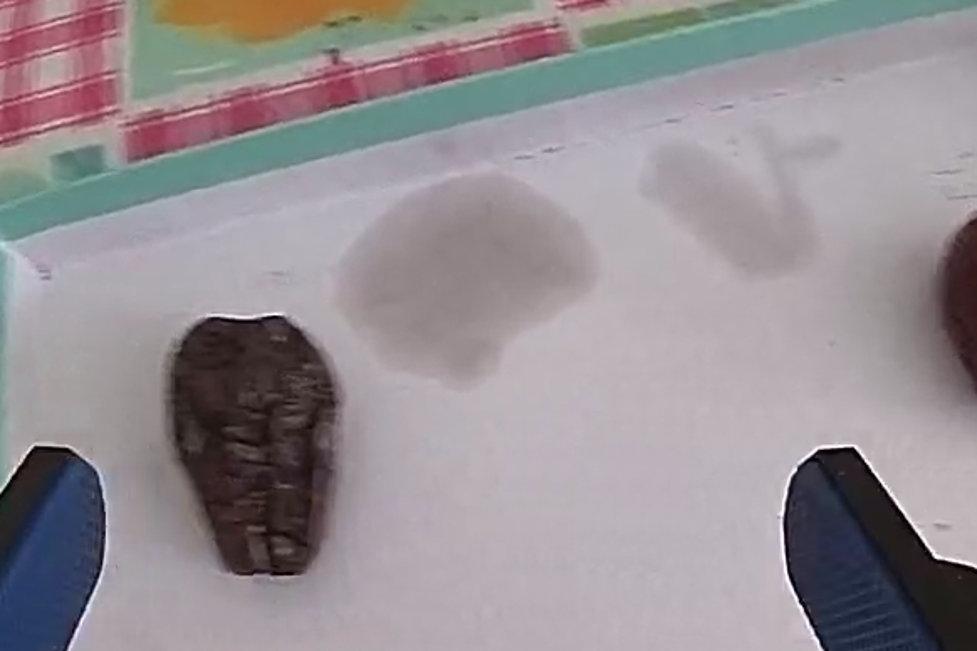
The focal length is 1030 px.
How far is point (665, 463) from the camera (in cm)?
21.3
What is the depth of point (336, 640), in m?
0.204
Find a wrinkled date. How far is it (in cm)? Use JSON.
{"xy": [250, 380], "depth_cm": 20.3}
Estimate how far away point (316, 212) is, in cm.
25.4
